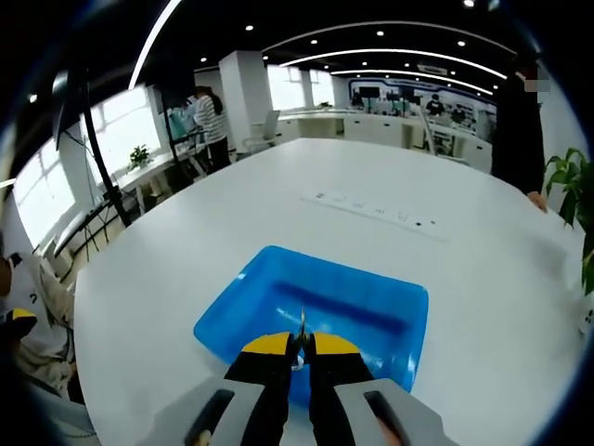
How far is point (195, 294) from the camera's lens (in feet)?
0.762

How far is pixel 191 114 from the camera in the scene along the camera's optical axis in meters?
1.517

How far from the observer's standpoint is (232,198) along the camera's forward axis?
17.82 inches

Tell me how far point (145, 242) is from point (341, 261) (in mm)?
431

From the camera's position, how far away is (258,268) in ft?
0.651

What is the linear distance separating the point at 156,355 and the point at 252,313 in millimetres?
143

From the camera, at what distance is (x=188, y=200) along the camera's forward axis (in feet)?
1.632

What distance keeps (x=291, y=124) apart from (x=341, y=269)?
2986 mm

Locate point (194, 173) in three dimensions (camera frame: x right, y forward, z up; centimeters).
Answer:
(-123.0, 197.9, 74.9)

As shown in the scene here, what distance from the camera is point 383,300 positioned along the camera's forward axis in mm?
167

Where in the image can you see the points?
(302, 324)

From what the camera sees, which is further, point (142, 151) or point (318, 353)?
point (142, 151)

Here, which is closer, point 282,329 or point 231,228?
point 282,329

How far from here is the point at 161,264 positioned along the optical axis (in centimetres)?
28.9

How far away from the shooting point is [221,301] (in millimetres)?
162

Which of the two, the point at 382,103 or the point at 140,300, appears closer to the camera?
the point at 140,300

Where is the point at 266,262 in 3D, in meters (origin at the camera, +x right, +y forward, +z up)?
(-0.035, 0.206, -0.027)

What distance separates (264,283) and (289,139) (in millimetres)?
3024
